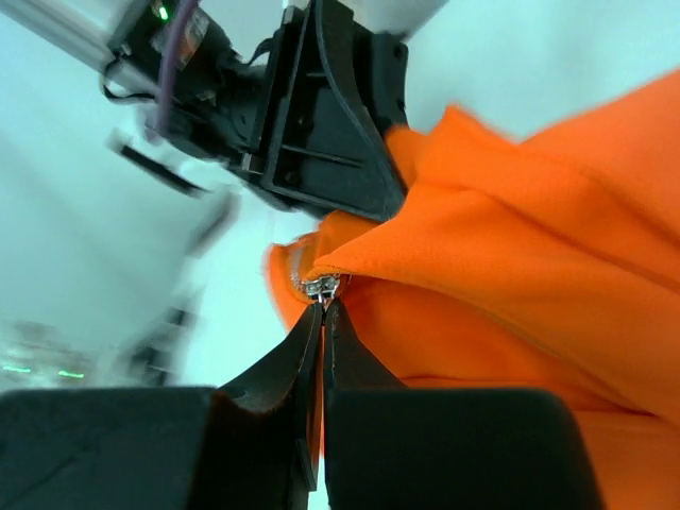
[request] Need the camera-distance difference: pixel (288, 131) minus pixel (390, 315).
(a) 0.045 metres
(b) 0.064 metres
[reply] a
[request] Need the camera-distance difference: pixel (241, 32) minus pixel (242, 119).
(a) 0.773 metres
(b) 1.505 metres
(c) 0.397 metres
(d) 2.928 metres
[reply] c
[request] Need the camera-distance difference: pixel (548, 18) minus pixel (149, 43).
(a) 0.064 metres
(b) 0.118 metres
[reply] b
